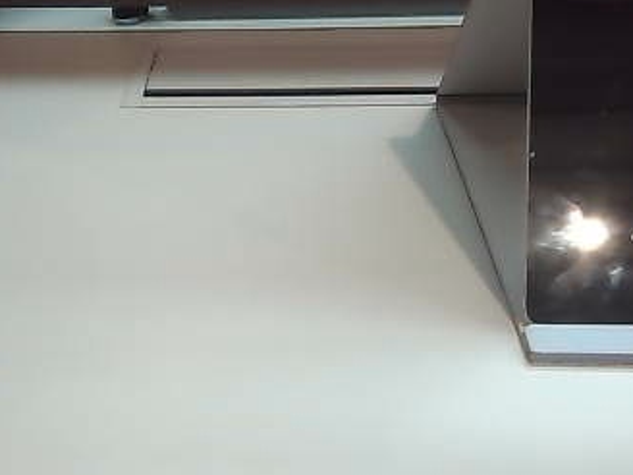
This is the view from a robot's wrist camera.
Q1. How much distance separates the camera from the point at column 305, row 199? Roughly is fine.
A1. Roughly 18 inches from the viewpoint.

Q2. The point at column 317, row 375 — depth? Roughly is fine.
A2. About 13 inches from the camera.

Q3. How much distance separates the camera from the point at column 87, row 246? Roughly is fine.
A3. I'd estimate 16 inches.

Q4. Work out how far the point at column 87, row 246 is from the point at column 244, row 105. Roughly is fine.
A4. Roughly 7 inches.

